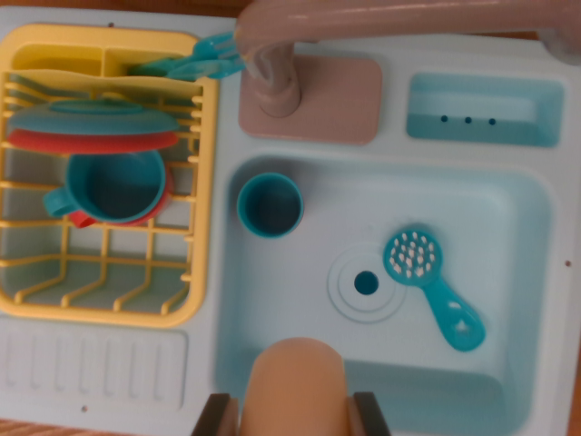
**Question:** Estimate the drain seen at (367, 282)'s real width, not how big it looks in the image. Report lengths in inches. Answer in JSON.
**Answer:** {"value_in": 0.7}

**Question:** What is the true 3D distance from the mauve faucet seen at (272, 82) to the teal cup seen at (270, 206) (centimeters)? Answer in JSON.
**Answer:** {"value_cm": 14.8}

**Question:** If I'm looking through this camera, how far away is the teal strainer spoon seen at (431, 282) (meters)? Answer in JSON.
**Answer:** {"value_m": 0.385}

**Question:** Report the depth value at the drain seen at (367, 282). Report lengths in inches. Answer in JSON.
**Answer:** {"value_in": 16.2}

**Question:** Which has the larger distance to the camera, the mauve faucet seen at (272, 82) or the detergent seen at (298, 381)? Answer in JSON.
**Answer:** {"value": "mauve faucet"}

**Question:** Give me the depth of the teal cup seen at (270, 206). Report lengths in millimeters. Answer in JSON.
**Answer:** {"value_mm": 399}

